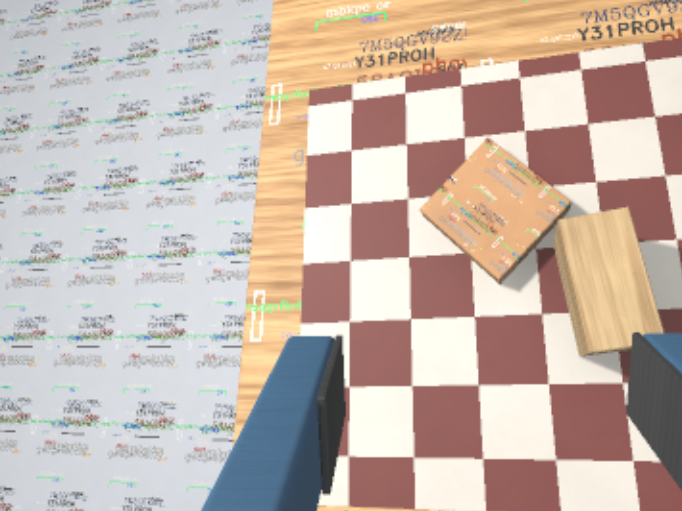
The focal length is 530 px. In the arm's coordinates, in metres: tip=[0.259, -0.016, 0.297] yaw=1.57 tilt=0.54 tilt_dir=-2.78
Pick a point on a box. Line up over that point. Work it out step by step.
Box: pixel (494, 210)
Where the gripper would land: (510, 375)
Gap right in the picture: about -0.004 m
Gap up in the picture: about 0.122 m
Picture right, in the arm's axes = (cos(yaw), sin(yaw)) = (cos(1.57), sin(1.57)) = (0.001, 1.000)
Picture up, in the arm's axes = (-sin(yaw), cos(yaw)) = (-1.000, 0.001)
Move = gap right * picture right + gap up * picture up = -0.004 * (0.001, 1.000) + 0.122 * (-1.000, 0.001) = (-0.122, -0.004) m
Target = tip + move = (0.259, -0.016) + (-0.122, -0.004) = (0.137, -0.020) m
Distance to move = sqrt((-0.122)^2 + (-0.004)^2) = 0.122 m
Lined up to begin with (within 0.02 m)? 0.122 >= 0.02, so no
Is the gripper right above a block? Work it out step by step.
Block: pixel (606, 281)
Where the gripper would land: (510, 375)
Gap right in the picture: about 0.064 m
Gap up in the picture: about 0.057 m
Picture right, in the arm's axes = (cos(yaw), sin(yaw)) = (cos(1.57), sin(1.57)) = (0.001, 1.000)
Picture up, in the arm's axes = (-sin(yaw), cos(yaw)) = (-1.000, 0.001)
Move = gap right * picture right + gap up * picture up = 0.064 * (0.001, 1.000) + 0.057 * (-1.000, 0.001) = (-0.057, 0.064) m
Target = tip + move = (0.259, -0.016) + (-0.057, 0.064) = (0.202, 0.048) m
Distance to move = sqrt((-0.057)^2 + 0.064^2) = 0.086 m
Lined up (within 0.02 m)? 0.086 >= 0.02, so no
